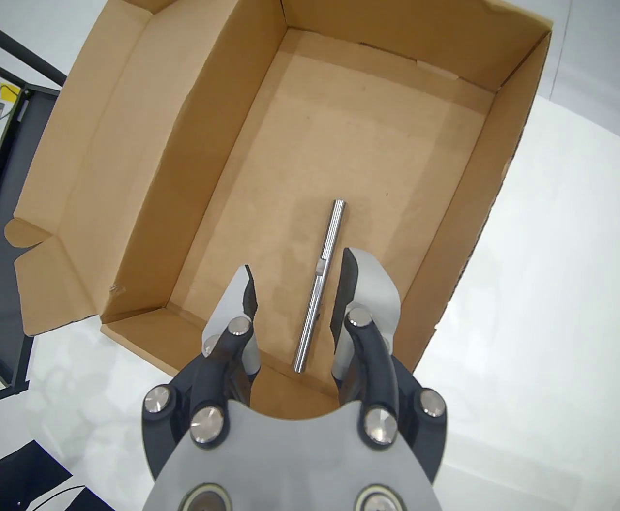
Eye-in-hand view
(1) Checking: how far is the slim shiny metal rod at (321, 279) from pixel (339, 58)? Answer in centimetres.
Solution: 21.7 centimetres or so.
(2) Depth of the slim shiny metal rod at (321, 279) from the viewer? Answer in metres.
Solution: About 0.197 metres from the camera.
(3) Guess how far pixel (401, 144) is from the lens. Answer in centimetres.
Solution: Estimated at 20.6 centimetres.
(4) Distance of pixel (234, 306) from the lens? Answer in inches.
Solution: Looks like 3.9 inches.
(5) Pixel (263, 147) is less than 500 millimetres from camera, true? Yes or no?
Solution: Yes.
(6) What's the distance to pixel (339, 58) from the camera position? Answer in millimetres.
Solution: Pixel (339, 58) sits about 219 millimetres away.
